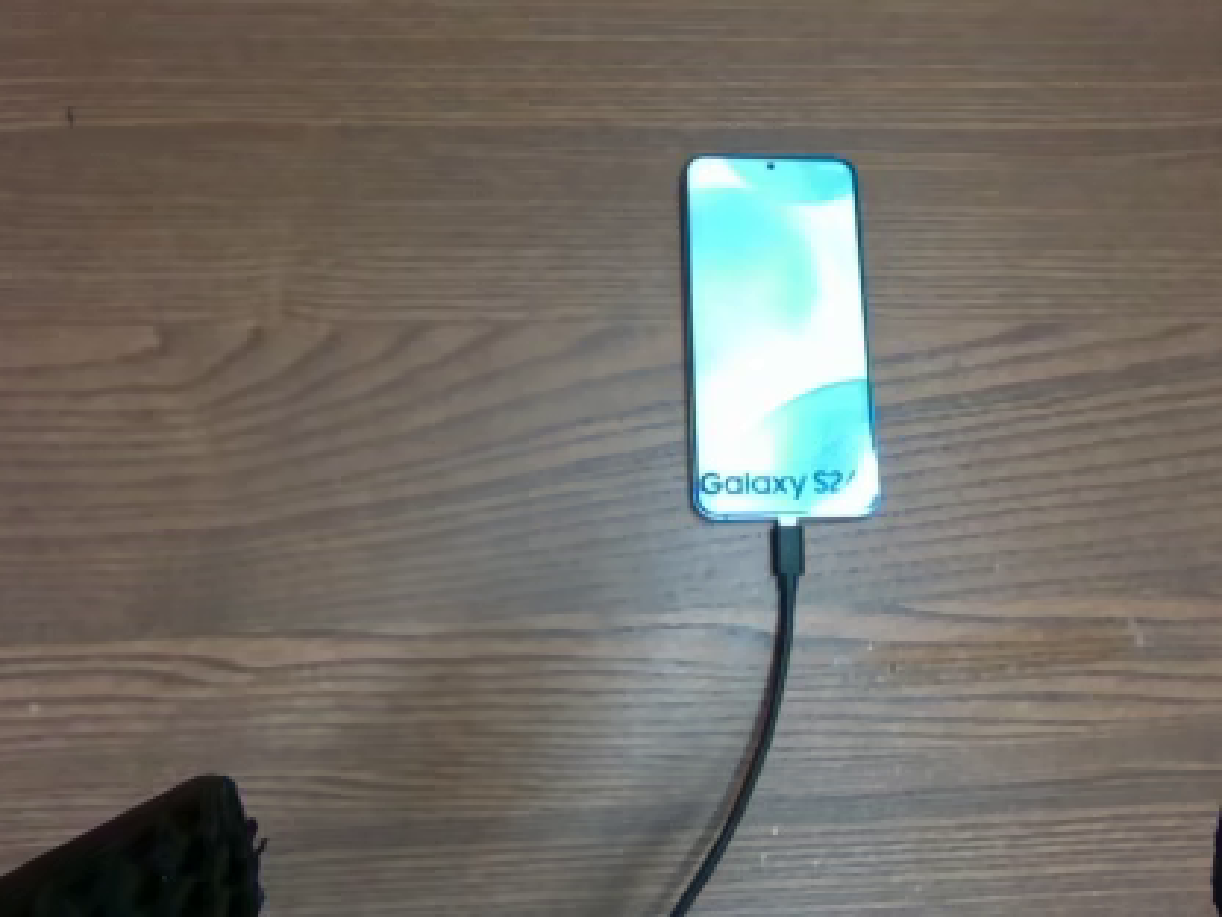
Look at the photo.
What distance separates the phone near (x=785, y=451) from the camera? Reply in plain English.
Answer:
About 38.7 cm from the camera.
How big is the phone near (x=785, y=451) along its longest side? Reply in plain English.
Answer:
Around 15.7 cm long.
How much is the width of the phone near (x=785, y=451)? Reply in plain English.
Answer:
I'd estimate 7.5 cm.
